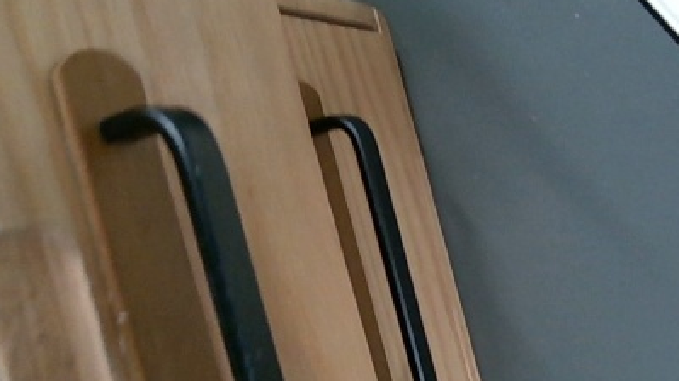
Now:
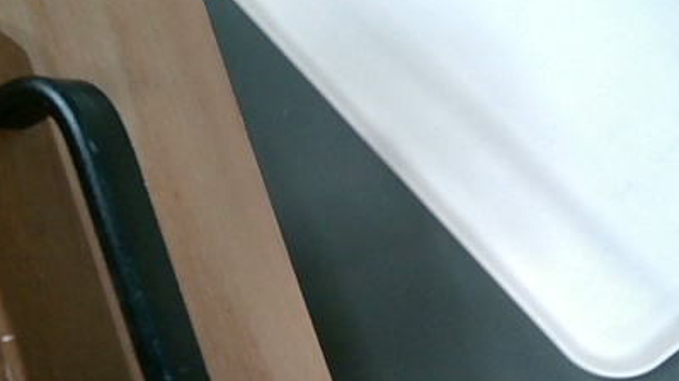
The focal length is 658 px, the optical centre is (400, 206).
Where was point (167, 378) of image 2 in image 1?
moved
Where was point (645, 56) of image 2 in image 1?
out of view
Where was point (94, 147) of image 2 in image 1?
moved
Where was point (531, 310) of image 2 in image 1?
out of view
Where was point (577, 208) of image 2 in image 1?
out of view
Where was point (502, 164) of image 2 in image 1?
out of view
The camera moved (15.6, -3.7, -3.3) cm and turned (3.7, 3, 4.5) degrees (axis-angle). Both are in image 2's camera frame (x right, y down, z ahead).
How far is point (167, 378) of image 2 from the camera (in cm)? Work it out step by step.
Same point in image 1: it moved, so can't triangulate
Estimated depth ≈ 14.0 cm
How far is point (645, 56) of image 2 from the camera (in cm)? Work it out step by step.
Same point in image 1: out of view, so can't triangulate
Estimated depth ≈ 34.3 cm
